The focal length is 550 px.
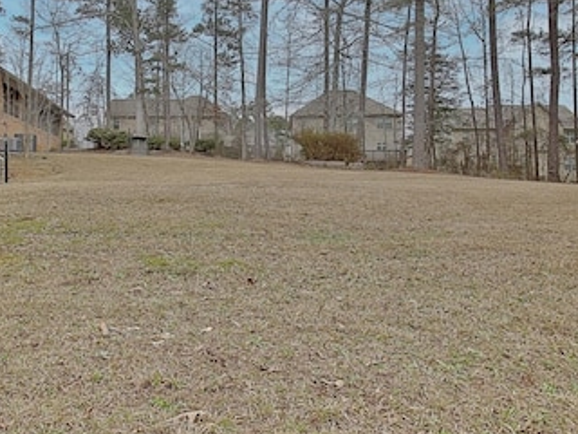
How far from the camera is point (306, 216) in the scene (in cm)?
619

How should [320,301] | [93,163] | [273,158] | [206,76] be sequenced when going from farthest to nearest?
[206,76], [273,158], [93,163], [320,301]

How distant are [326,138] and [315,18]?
20.1 feet

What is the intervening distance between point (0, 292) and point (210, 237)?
200cm

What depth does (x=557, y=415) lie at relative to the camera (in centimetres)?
245

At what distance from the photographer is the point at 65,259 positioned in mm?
4029

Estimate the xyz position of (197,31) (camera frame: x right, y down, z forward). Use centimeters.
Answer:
(-492, -995, 2834)

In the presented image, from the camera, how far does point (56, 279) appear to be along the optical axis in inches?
142

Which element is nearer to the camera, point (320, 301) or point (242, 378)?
point (242, 378)

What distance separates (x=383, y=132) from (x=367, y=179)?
28.6 m

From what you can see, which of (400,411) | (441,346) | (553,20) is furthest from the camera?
(553,20)

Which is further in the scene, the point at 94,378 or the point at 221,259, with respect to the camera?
the point at 221,259

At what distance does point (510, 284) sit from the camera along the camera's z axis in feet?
13.7

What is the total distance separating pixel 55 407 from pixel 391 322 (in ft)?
6.19

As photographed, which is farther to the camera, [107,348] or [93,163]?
[93,163]

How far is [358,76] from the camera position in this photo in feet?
83.5

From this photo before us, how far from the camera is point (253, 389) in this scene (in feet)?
8.00

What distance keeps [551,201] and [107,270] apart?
274 inches

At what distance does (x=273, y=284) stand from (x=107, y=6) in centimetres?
2686

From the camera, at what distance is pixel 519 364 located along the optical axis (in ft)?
9.50

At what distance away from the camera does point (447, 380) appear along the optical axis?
267cm

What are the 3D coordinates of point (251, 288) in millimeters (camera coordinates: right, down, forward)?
(-264, 465, 3717)

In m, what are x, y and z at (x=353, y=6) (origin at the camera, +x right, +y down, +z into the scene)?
(2.69, -9.10, 23.56)
